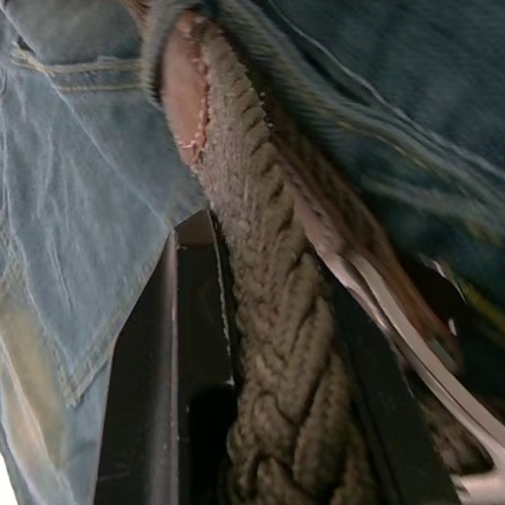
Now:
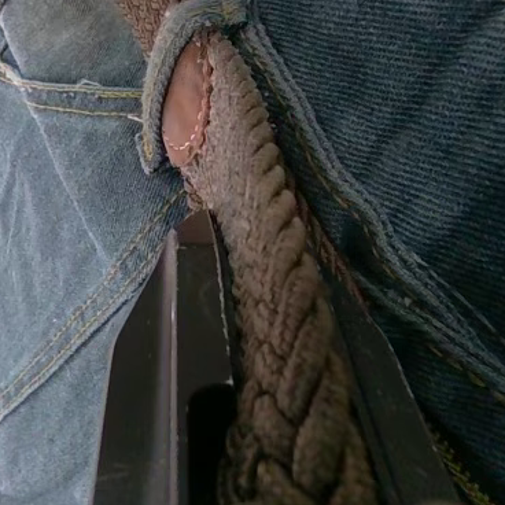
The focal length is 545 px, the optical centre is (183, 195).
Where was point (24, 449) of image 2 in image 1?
hidden
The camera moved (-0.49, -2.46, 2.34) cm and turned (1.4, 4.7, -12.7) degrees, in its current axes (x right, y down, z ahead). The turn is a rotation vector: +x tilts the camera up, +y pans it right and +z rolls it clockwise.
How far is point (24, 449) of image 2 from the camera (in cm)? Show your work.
In image 1: hidden, so can't triangulate
Depth by eye ~ 21.3 cm
